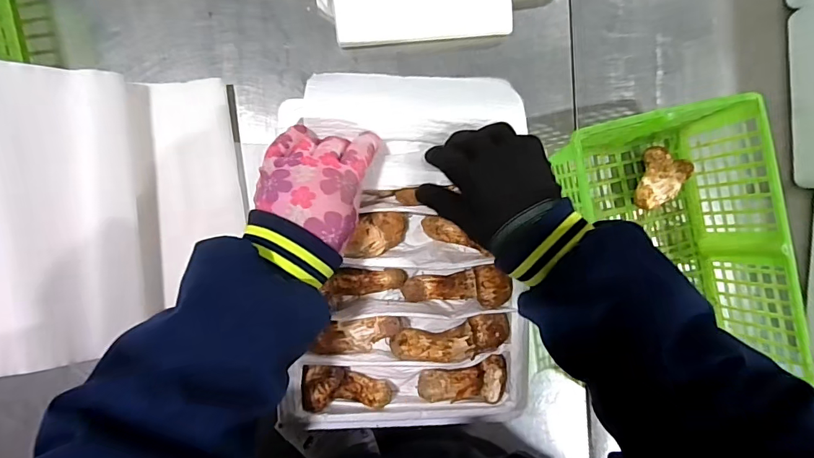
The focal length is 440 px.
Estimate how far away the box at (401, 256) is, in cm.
41.8
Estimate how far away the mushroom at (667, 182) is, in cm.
55.0
